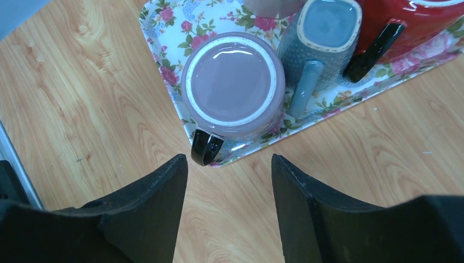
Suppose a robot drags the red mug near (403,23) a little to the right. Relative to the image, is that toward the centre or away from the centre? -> Away from the centre.
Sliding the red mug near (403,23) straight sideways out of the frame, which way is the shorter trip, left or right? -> Right.
